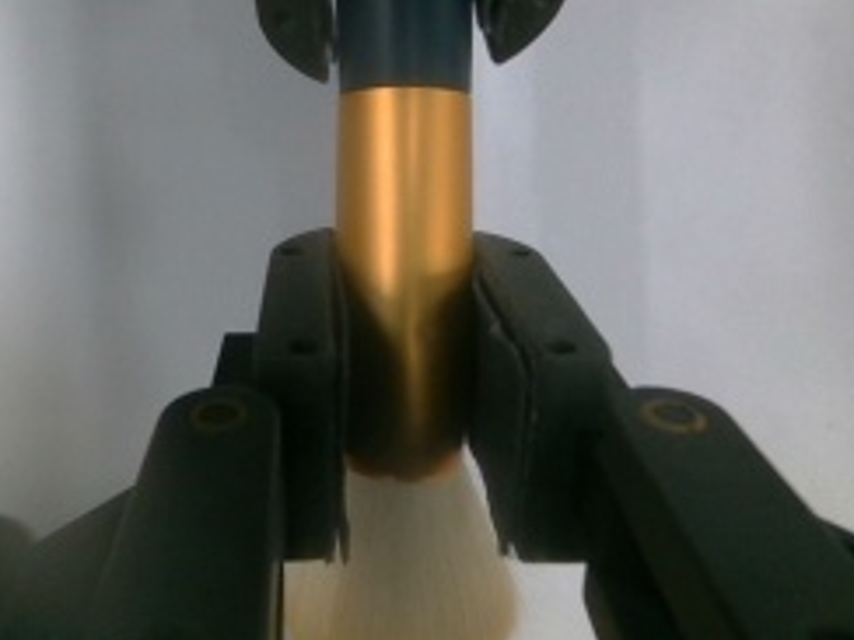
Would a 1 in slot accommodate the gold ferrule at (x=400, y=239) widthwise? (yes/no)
Yes.
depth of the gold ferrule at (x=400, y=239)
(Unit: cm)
8.0 cm.
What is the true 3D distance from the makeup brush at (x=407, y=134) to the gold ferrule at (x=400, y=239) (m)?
0.011 m.
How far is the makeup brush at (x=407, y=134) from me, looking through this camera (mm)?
78 mm.
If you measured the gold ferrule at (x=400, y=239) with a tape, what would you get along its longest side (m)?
0.040 m.
